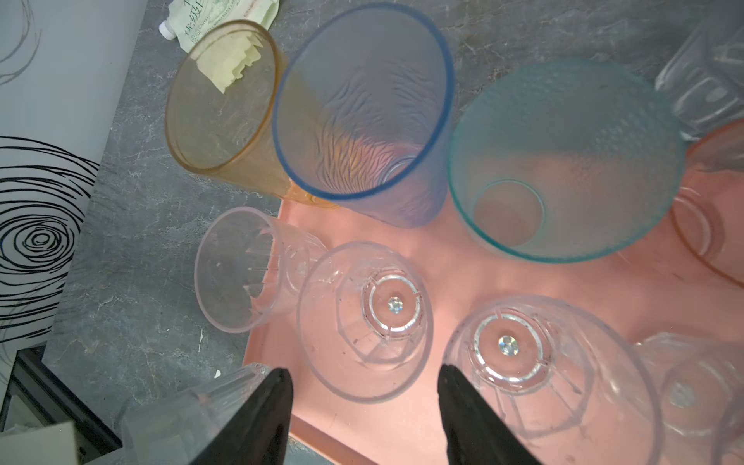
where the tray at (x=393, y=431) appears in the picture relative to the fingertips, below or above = below
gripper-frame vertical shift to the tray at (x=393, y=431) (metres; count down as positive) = 0.152
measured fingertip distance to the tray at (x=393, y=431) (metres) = 0.167
